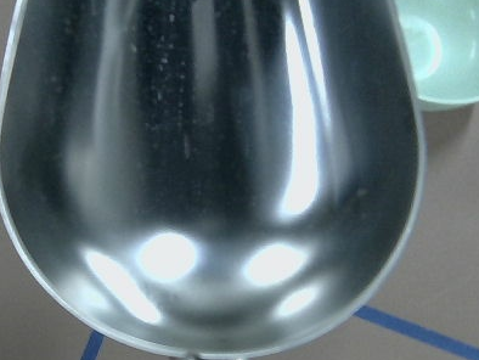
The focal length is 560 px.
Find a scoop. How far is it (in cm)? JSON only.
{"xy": [208, 145], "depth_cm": 14.5}
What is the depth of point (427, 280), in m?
0.40
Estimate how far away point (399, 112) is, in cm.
15.0
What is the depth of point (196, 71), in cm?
14.7
